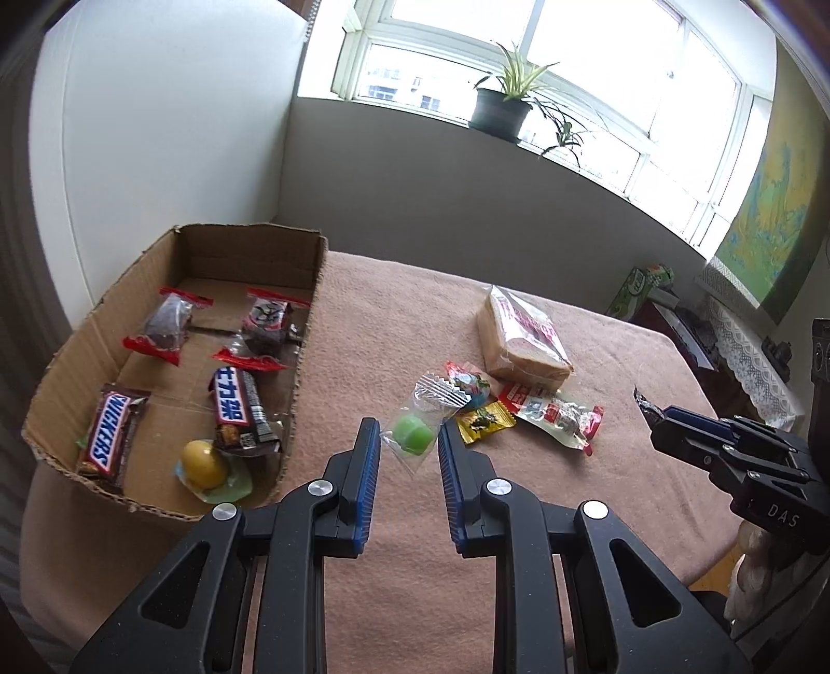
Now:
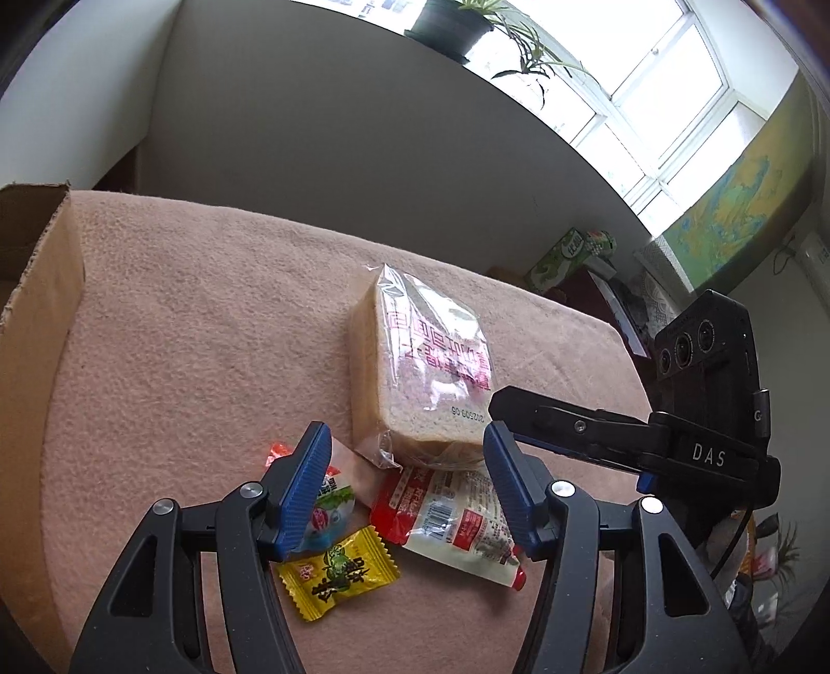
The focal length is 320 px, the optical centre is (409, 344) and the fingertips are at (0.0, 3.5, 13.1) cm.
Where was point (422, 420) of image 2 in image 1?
[522, 350]
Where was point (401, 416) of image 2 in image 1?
[511, 346]
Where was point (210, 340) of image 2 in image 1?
[405, 322]
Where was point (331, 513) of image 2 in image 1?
[479, 389]
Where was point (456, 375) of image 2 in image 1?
[537, 334]
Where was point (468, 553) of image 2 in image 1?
[554, 425]
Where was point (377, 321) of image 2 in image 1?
[493, 310]
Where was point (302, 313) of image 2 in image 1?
[450, 314]
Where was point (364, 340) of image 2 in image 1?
[487, 320]
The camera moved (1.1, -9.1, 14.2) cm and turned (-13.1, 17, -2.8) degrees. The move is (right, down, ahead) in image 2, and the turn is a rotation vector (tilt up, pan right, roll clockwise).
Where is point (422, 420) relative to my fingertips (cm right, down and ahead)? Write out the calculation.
Same point in image 1: (522, 350)
Lens distortion: small
Corrected for the turn = (522, 350) rotated by (13.1, -17, 2.8) degrees = (425, 280)
Parallax in y = 280 - 420 = -140 px
Pixels from centre = 280 - 344 = -64 px
Depth = (focal length · move down - pixels from centre · move ahead) / parallax = (320 · (-9.1) - (-64) · 14.2) / (-140) = (-2912 - (-908.8)) / (-140) = -2003.2 / (-140) = 14.3 cm
Right of the camera = (x - centre x) · depth / focal length = (422 - 409) · 14.3 / 320 = 0.6 cm
Down from the camera = (y - centre y) · depth / focal length = (420 - 344) · 14.3 / 320 = 3.4 cm
From the fingertips = (right, down, depth) - fingertips = (0.6, 3.4, 14.3) - (0.0, 3.5, 13.1) = (0.6, -0.1, 1.2) cm
Between the fingers? maybe
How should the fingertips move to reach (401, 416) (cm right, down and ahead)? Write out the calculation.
Same point in image 1: (511, 346)
Lens distortion: small
Corrected for the turn = (511, 346) rotated by (13.1, -17, 2.8) degrees = (415, 275)
Parallax in y = 275 - 416 = -141 px
Pixels from centre = 275 - 344 = -69 px
Depth = (focal length · move down - pixels from centre · move ahead) / parallax = (320 · (-9.1) - (-69) · 14.2) / (-141) = (-2912 - (-979.8)) / (-141) = -1932.2 / (-141) = 13.7 cm
Right of the camera = (x - centre x) · depth / focal length = (401 - 409) · 13.7 / 320 = -0.3 cm
Down from the camera = (y - centre y) · depth / focal length = (416 - 344) · 13.7 / 320 = 3.1 cm
From the fingertips = (right, down, depth) - fingertips = (-0.3, 3.1, 13.7) - (0.0, 3.5, 13.1) = (-0.3, -0.4, 0.6) cm
Between the fingers? maybe
